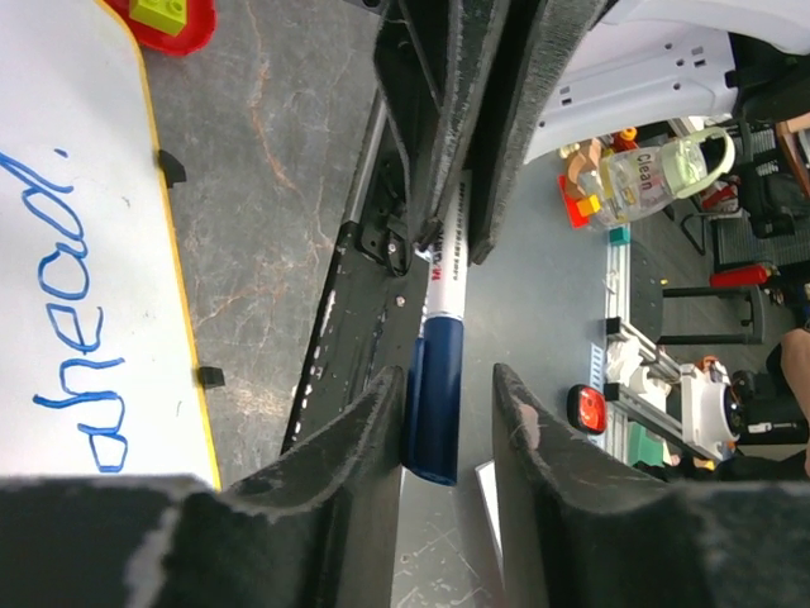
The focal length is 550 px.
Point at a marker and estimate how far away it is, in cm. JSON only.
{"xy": [432, 412], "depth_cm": 13.4}
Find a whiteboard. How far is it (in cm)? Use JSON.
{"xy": [56, 392], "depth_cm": 24.7}
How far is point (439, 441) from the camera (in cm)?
13.2
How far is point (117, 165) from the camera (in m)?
0.331
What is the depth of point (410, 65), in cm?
17.8
